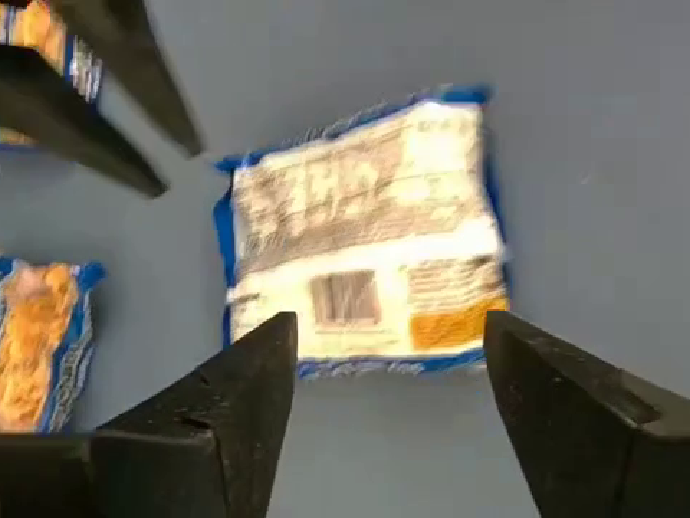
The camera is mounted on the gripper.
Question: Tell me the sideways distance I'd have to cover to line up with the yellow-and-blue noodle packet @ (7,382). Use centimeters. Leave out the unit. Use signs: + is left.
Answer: +19.9

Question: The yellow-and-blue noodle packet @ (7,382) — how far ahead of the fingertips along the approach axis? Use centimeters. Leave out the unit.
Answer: 11.5

